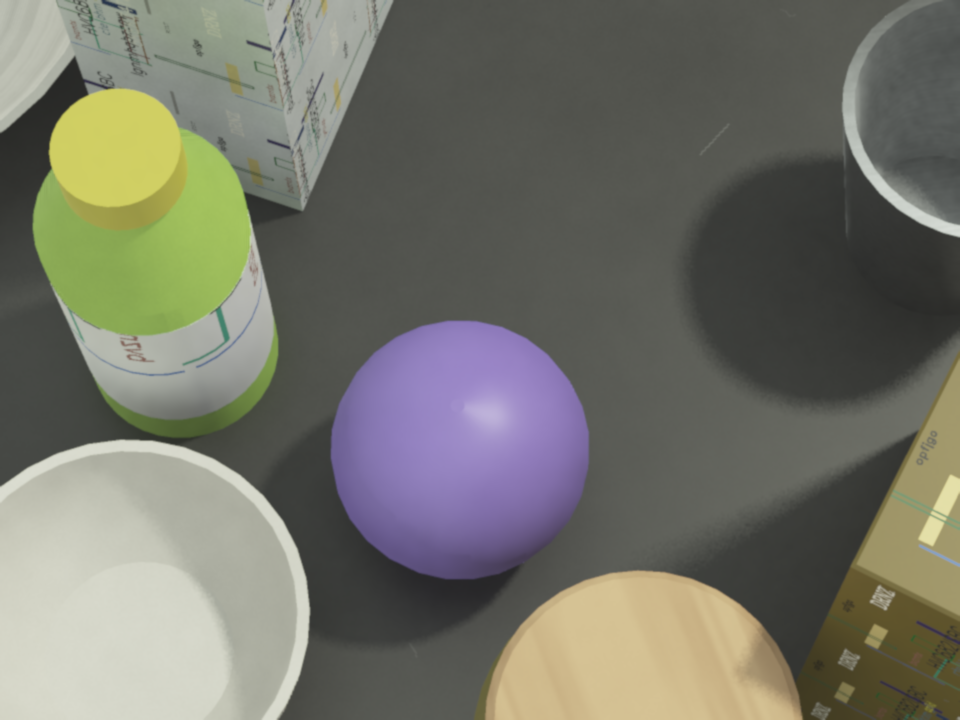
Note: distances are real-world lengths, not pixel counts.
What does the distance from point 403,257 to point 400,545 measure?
0.106 m

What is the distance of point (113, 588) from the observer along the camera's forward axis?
2.100ft

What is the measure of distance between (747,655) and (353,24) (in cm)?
24.0

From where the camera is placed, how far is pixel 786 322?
2.197 feet

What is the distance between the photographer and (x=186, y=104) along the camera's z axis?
2.110ft

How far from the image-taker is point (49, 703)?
62.8cm

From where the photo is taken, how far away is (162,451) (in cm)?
61.7

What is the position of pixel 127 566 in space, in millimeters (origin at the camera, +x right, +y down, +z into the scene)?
(-94, 55, 642)

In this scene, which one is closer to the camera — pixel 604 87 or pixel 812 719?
pixel 812 719

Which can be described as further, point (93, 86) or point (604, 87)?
point (604, 87)

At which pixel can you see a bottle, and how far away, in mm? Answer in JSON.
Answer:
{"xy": [155, 266], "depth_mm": 568}

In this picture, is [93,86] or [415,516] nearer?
[415,516]

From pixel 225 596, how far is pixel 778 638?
147 mm

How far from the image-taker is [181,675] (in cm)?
63.1

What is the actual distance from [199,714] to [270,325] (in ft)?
0.344

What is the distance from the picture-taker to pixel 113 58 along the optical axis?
633mm

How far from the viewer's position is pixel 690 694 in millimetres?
508

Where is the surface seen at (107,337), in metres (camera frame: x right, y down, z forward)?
(-0.092, -0.006, 0.594)
